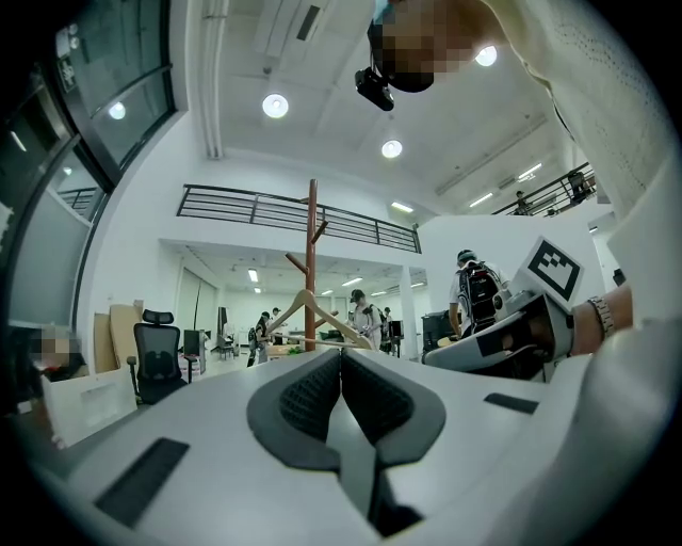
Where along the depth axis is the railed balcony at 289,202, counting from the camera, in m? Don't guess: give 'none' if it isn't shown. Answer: 3.59 meters
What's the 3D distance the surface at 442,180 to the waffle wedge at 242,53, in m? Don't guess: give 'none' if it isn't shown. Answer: none
